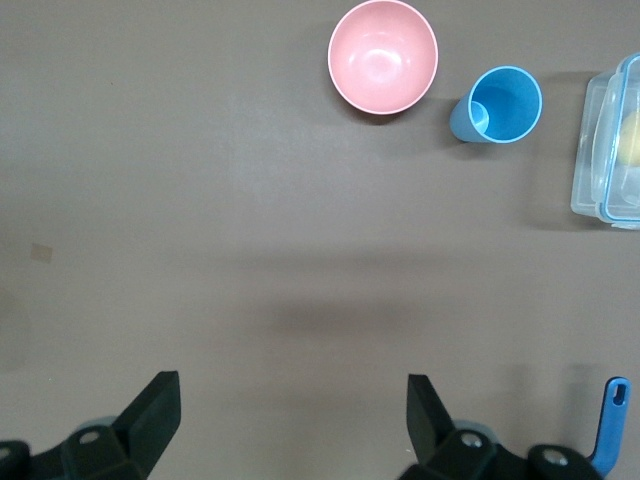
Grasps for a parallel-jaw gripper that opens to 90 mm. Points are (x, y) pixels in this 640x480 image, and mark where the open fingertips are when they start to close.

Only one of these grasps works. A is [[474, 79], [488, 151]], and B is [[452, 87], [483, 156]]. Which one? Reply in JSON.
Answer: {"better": "A", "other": "slips"}

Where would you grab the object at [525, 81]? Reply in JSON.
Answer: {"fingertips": [[459, 89], [484, 151]]}

